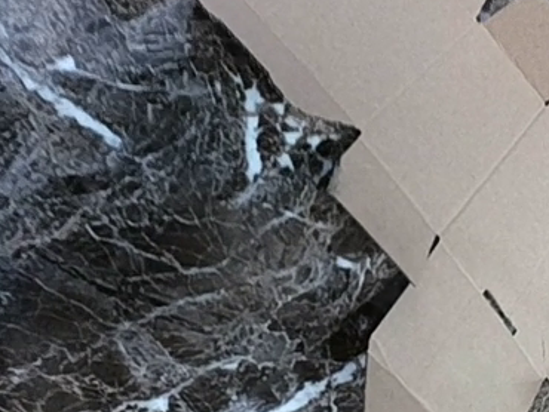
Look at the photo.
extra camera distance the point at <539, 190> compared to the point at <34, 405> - 7.2 cm.
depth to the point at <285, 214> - 20.5 cm.
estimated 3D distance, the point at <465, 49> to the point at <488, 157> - 5.8 cm.
